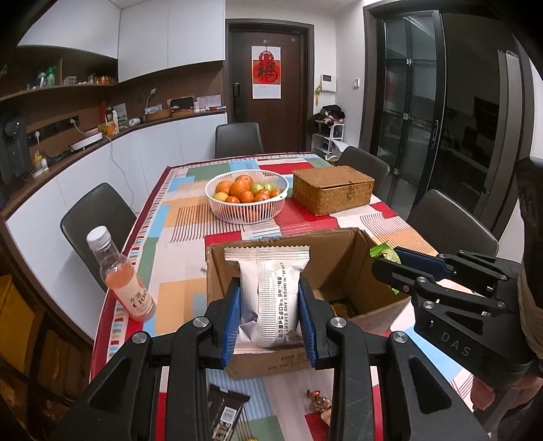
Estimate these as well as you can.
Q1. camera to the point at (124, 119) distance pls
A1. 60.9 in

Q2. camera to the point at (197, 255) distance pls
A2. 18.8 in

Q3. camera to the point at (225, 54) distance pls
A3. 51.7 in

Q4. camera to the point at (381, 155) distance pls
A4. 66.7 in

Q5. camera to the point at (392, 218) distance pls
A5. 23.9 in

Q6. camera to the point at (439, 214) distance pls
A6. 21.7 in

